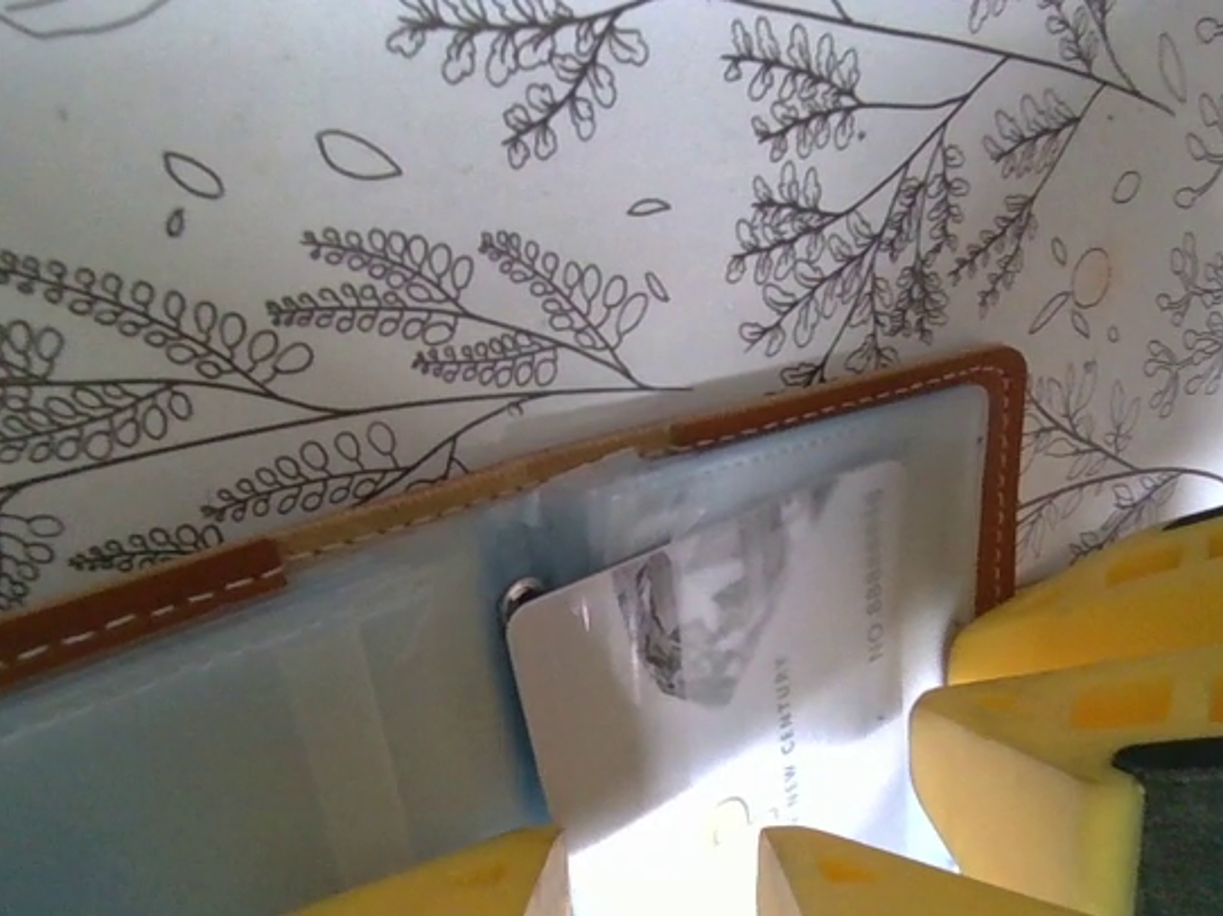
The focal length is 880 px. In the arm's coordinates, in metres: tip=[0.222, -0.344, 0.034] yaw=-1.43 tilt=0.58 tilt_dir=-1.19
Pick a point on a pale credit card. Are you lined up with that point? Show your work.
Pale credit card: at (707, 682)
Spot straight below the gripper: (624, 819)
Offset right in the picture ≈ 0.012 m
Offset up in the picture ≈ 0.013 m
Picture right, in the arm's axes = (cos(yaw), sin(yaw)) = (cos(-1.43), sin(-1.43)) = (0.140, -0.990)
Picture up, in the arm's axes = (-sin(yaw), cos(yaw)) = (0.990, 0.140)
Move = offset right × picture right + offset up × picture up = 0.012 × (0.140, -0.990) + 0.013 × (0.990, 0.140) = (0.015, -0.010) m
Goal = tip + move = (0.222, -0.344) + (0.015, -0.010) = (0.237, -0.354) m
Distance to move = √(0.015² + (-0.010)²) = 0.018 m
Lined up (within 0.02 m)? 0.018 < 0.02, so yes
